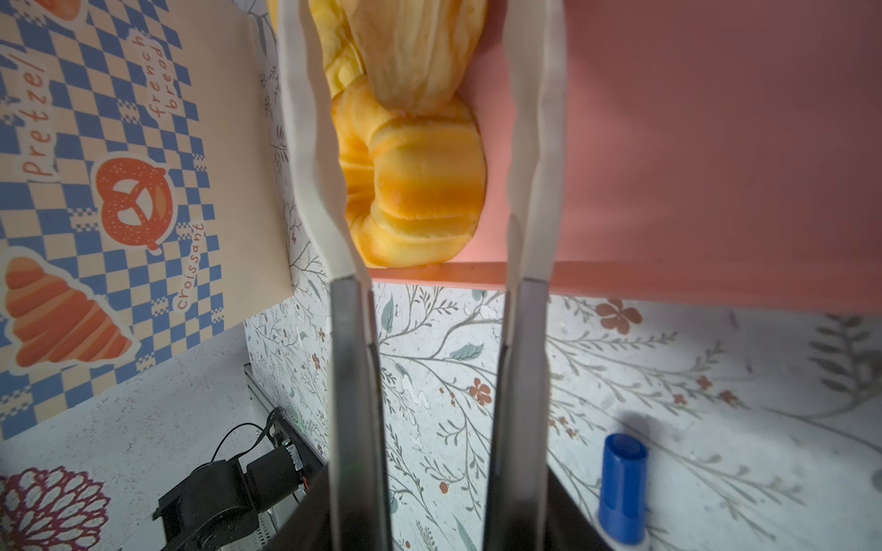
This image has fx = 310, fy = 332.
Query: Pushing the pink tray located at 724,108 from its right side in the image, would it travel toward the edge or the middle of the photo? Answer in JSON.
Result: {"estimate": "the middle"}
Query: Which side edge, left or right, would the pink tray located at 724,108 leave the frame through if it took the longest horizontal path out? Answer in JSON.
Result: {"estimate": "left"}
